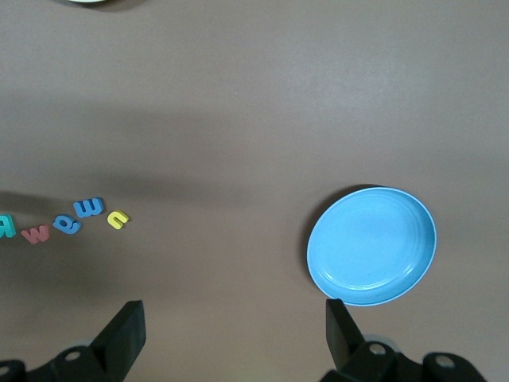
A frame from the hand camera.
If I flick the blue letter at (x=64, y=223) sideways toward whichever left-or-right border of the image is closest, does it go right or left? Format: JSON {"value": "left"}
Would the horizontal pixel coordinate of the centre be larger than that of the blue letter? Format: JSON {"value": "yes"}
